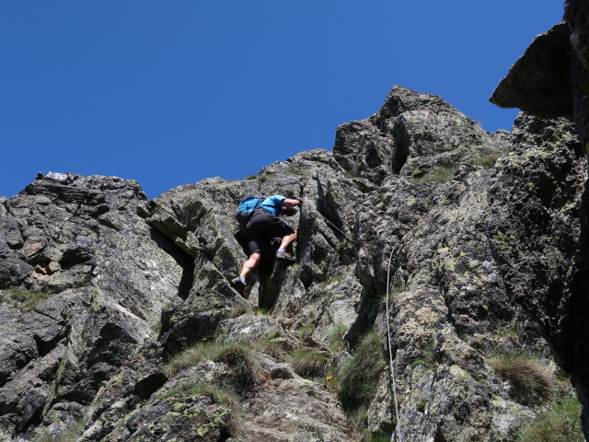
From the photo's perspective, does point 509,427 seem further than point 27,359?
No

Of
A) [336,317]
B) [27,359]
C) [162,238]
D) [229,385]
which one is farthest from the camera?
[162,238]

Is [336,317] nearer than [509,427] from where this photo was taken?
No

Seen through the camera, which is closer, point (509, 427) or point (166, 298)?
point (509, 427)

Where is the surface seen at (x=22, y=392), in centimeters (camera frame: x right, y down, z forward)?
(-696, 439, 1537)

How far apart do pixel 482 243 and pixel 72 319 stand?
1189 centimetres

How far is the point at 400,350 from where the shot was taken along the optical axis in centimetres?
942

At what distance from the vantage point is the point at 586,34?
468 cm

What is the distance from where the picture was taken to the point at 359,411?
10016mm

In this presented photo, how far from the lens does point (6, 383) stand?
1591cm

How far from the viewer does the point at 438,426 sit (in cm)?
734

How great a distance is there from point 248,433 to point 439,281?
13.0 feet

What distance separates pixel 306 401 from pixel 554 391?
14.0 ft

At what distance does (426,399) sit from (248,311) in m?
6.66

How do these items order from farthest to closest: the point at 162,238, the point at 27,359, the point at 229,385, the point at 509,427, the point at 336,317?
the point at 162,238 → the point at 27,359 → the point at 336,317 → the point at 229,385 → the point at 509,427

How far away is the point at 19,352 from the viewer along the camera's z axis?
55.0 ft

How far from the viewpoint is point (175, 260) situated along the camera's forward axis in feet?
72.8

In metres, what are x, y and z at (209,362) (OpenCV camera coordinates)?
(-1.54, 2.55, 10.85)

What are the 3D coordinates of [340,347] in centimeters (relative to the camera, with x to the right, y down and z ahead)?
(98, 267, 1268)

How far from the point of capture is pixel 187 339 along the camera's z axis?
1329 centimetres

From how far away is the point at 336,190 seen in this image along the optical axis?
61.9 ft

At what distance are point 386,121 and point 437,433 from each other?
733 inches

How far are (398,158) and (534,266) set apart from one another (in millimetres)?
15284
